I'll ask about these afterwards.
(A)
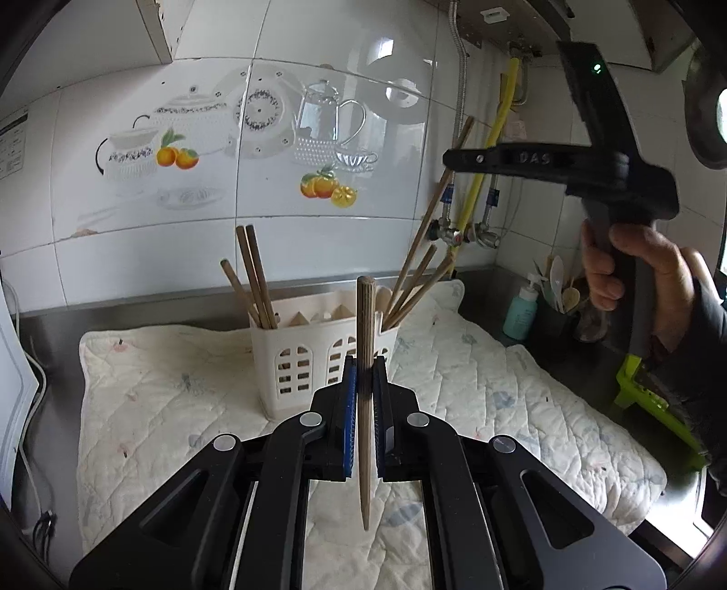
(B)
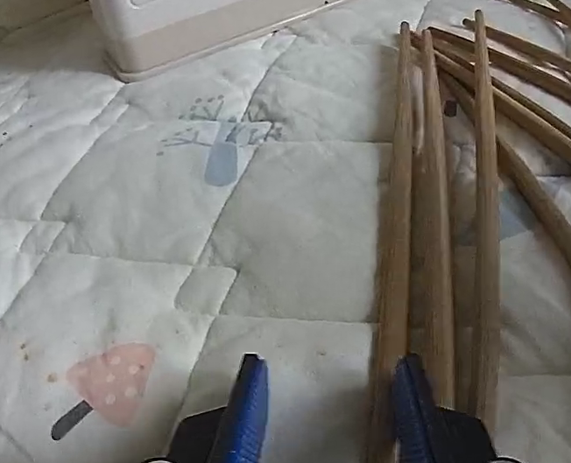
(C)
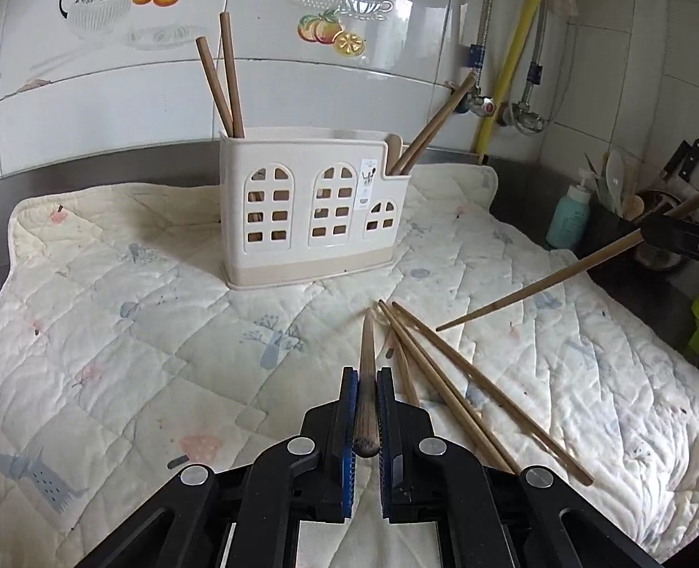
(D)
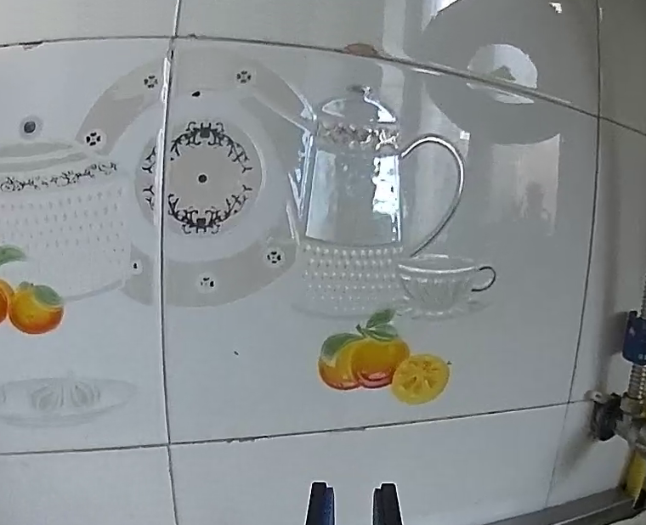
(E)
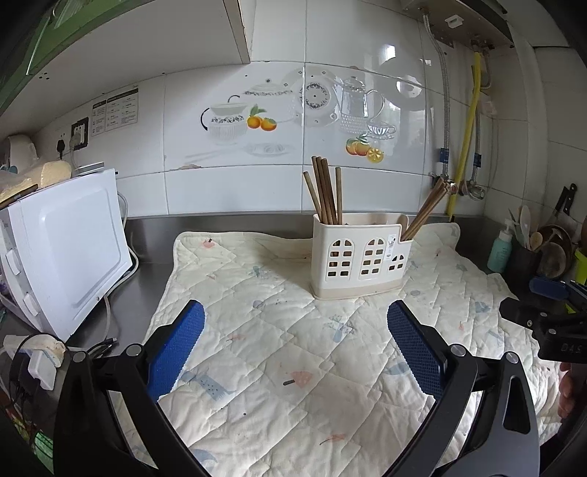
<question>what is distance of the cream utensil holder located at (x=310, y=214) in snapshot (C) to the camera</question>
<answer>about 0.313m</answer>
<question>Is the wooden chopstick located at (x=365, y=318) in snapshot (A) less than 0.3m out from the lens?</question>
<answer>yes</answer>
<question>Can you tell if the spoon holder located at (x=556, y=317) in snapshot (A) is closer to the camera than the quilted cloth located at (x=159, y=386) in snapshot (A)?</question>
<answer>no</answer>
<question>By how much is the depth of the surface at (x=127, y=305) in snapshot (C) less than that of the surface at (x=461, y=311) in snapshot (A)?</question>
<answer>0.415m</answer>
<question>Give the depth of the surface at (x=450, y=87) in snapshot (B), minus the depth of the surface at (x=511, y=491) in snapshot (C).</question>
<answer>0.150m</answer>
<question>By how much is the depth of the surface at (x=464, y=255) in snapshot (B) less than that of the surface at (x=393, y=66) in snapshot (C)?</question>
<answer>0.283m</answer>
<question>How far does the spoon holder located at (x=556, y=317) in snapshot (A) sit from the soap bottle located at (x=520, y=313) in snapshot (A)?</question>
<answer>about 0.090m</answer>
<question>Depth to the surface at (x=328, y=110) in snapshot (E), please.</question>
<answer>about 0.452m</answer>
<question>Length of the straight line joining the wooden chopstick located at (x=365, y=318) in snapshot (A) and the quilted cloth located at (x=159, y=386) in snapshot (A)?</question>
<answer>about 0.386m</answer>
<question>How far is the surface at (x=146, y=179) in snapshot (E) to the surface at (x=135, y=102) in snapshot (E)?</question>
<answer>about 0.207m</answer>
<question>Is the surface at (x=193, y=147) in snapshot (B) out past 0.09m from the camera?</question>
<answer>yes</answer>
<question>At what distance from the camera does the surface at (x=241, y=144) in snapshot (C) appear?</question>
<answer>about 0.251m</answer>
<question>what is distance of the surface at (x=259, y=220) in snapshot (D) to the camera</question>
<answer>about 0.314m</answer>
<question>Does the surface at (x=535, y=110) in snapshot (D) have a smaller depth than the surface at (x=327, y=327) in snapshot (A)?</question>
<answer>no</answer>
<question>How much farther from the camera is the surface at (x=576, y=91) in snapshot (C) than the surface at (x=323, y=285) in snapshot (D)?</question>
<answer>0.192m</answer>
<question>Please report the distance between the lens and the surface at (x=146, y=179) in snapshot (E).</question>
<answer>about 0.455m</answer>
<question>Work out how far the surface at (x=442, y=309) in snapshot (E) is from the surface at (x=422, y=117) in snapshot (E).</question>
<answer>about 0.476m</answer>
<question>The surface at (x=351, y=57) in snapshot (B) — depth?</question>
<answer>about 0.246m</answer>
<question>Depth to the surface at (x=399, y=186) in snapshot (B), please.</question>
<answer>about 0.175m</answer>
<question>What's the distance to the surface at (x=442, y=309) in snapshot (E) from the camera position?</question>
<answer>about 0.350m</answer>
